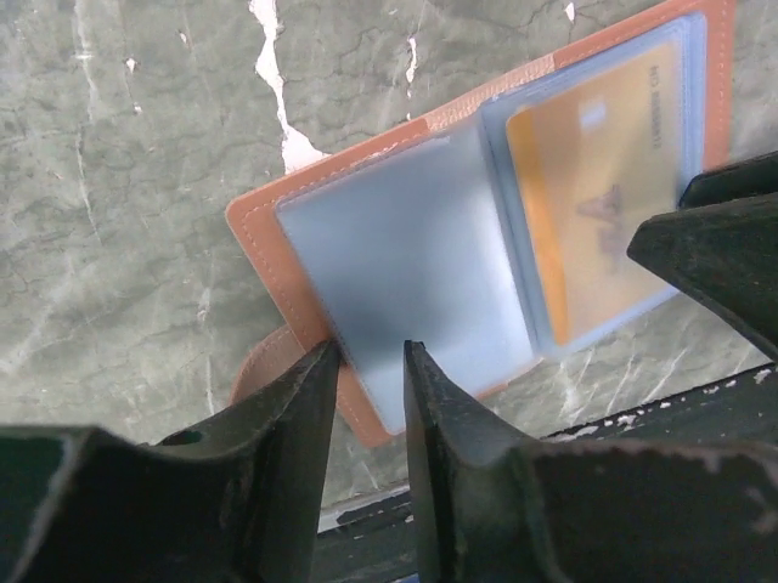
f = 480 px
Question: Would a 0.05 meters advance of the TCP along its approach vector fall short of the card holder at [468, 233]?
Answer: No

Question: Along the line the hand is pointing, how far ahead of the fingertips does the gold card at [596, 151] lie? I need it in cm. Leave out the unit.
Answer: 4.5

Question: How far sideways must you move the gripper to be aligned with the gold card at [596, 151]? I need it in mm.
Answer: 61 right

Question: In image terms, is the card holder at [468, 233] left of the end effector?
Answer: No

